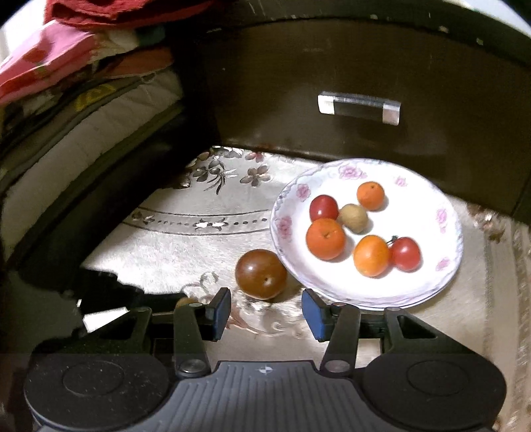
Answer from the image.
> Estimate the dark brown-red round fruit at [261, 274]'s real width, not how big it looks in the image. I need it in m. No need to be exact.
0.04 meters
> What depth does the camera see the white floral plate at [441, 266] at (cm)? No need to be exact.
That's 17 centimeters.
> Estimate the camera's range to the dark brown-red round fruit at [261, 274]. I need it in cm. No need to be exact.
Roughly 18 centimeters.
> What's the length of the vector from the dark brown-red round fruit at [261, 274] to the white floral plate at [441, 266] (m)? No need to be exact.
I'd say 0.15 meters.
